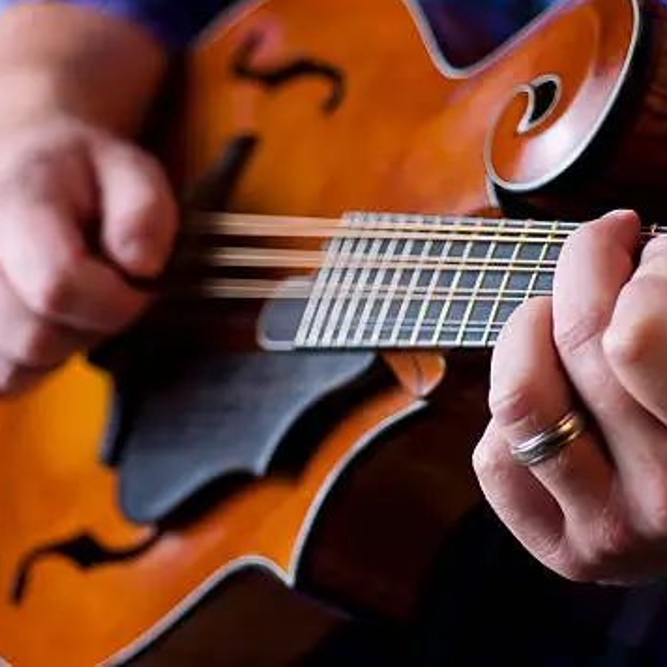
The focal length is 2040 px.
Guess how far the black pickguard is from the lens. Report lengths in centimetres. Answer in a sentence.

It's roughly 66.9 cm from the lens.

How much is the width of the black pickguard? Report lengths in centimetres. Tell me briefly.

The black pickguard: about 4.4 cm.

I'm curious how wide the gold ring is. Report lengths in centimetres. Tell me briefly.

Probably around 0.6 cm.

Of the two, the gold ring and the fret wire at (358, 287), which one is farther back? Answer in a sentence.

The fret wire is farther.

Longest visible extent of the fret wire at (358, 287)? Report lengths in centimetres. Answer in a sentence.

It's 3.8 cm long.

